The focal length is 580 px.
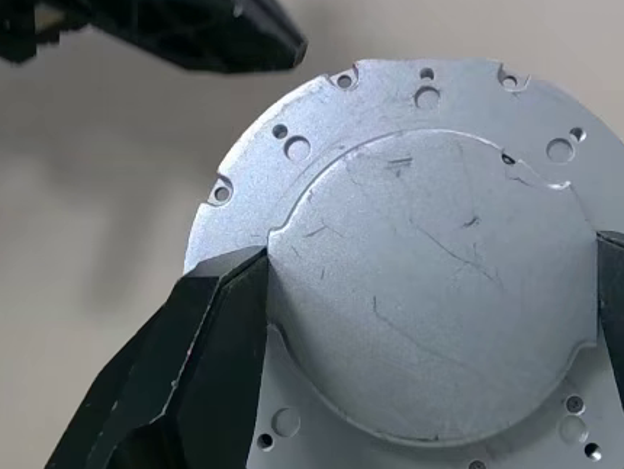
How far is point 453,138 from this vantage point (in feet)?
0.317

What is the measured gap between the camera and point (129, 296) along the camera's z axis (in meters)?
0.181

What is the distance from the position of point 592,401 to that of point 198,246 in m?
0.073

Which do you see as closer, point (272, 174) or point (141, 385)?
point (141, 385)

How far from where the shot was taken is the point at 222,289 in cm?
8.1

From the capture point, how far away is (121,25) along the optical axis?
0.138 m

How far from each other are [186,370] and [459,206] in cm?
5.2

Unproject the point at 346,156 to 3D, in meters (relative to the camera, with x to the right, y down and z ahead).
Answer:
(0.006, -0.014, 0.099)

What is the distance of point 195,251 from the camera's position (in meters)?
0.105

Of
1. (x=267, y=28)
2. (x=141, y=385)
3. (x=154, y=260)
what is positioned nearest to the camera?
(x=141, y=385)

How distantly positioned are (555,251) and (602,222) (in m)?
0.011

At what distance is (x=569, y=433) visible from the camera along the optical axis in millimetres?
93

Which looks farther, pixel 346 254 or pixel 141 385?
pixel 346 254

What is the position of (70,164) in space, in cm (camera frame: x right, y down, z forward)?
(-8.2, -2.4, 20.2)

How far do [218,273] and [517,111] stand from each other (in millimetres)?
59

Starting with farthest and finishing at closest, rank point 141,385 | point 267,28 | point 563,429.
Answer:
point 267,28
point 563,429
point 141,385

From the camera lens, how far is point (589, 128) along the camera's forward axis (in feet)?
0.319

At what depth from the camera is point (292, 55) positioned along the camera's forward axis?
0.133 metres

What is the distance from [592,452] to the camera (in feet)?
0.306

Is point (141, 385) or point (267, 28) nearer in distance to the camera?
point (141, 385)

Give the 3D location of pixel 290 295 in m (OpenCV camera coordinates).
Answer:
(-0.003, 0.010, 0.098)

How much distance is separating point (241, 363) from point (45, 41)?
0.396 feet

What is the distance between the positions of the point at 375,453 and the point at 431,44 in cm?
14.6
